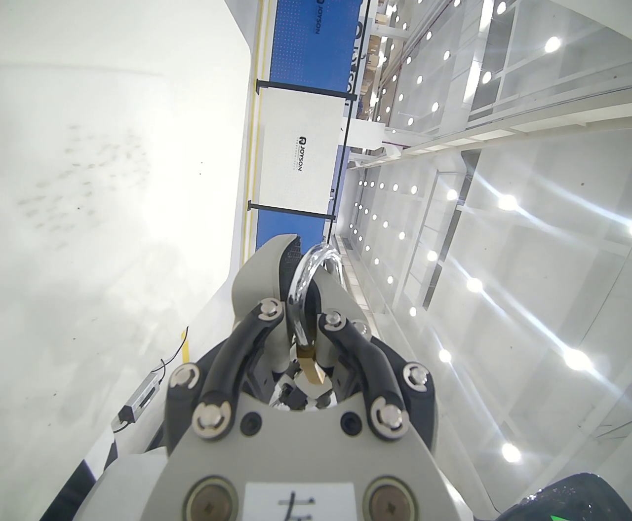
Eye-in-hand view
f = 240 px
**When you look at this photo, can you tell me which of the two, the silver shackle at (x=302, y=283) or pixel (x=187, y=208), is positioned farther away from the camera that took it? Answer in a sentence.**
My answer is pixel (x=187, y=208).

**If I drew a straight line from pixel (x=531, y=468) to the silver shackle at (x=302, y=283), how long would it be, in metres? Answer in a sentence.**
I get 5.3 m.

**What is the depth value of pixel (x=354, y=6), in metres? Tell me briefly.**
Around 2.5 m.

